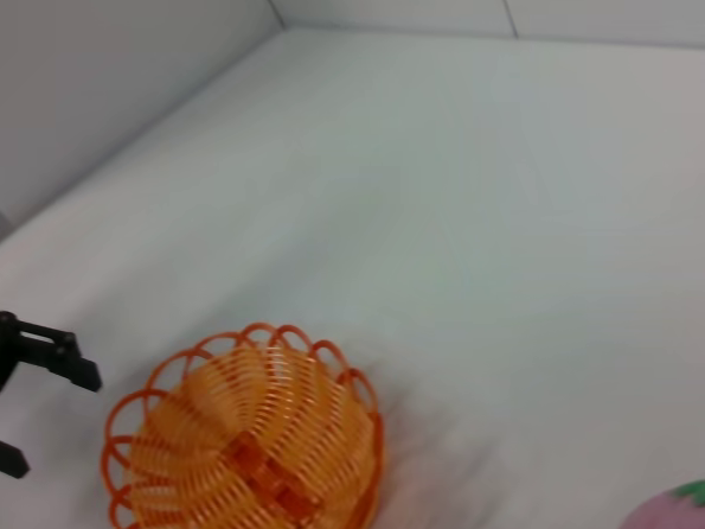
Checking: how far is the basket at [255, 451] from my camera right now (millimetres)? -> That's 368 mm.
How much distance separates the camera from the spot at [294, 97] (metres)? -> 0.704 m or so.
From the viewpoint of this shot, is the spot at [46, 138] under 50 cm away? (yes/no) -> no
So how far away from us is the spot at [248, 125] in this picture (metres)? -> Somewhere near 0.707 m.
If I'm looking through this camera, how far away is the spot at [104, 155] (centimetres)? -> Its depth is about 83.2 cm.
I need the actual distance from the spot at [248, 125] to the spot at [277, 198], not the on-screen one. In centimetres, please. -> Around 16.8 cm.
